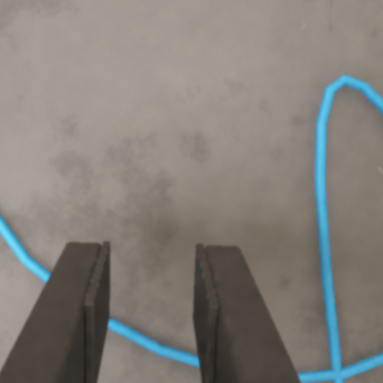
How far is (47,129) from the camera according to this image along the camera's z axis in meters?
0.183

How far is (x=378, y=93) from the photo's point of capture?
0.633 feet

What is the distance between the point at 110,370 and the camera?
0.625 ft

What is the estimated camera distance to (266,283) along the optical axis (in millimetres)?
194

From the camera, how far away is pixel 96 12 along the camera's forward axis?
0.596ft

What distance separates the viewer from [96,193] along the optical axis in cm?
18.6

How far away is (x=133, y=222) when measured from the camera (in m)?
0.188

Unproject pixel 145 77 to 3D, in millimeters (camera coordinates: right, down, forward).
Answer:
(-17, -41, 185)

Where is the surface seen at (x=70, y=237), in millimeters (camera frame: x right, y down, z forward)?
(-44, 17, 186)

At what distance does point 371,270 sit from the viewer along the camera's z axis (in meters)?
0.197

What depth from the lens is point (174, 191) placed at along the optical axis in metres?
0.188
